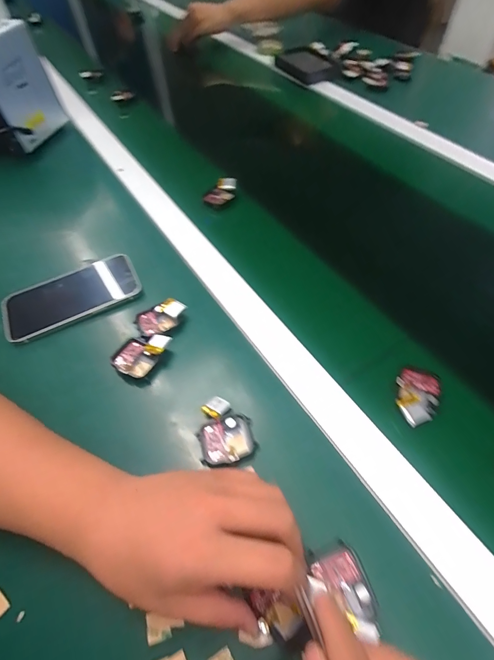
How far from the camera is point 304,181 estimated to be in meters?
1.390

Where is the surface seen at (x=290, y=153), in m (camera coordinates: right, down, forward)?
(0.165, -0.671, 1.318)

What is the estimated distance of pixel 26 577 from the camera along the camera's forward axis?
0.823 feet

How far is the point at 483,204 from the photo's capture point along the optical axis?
95.8cm

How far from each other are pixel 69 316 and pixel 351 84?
2.333 ft

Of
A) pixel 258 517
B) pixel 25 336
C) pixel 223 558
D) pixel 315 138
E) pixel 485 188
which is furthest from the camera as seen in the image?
pixel 315 138

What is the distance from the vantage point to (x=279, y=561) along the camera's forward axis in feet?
0.622

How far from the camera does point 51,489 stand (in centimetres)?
23.5

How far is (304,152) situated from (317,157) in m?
0.055

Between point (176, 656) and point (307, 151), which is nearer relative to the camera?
point (176, 656)

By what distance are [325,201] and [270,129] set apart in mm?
345

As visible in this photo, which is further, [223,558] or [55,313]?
[55,313]

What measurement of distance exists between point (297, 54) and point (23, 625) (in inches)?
37.50

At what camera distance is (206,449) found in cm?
29.0

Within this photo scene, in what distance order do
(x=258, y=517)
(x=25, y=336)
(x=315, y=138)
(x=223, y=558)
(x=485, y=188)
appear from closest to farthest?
(x=223, y=558) < (x=258, y=517) < (x=25, y=336) < (x=485, y=188) < (x=315, y=138)

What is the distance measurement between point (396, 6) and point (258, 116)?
1.463ft

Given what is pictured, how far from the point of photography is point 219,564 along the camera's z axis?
0.622 feet

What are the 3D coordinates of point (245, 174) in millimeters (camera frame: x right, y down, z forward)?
(-5, -631, 1410)

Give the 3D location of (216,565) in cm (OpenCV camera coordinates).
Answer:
(-1.7, 12.9, 19.0)

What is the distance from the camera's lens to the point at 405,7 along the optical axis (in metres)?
0.949

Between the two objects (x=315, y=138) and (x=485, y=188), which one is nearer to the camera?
(x=485, y=188)

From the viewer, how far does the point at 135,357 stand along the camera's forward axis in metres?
0.348

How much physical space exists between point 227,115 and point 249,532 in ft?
3.918
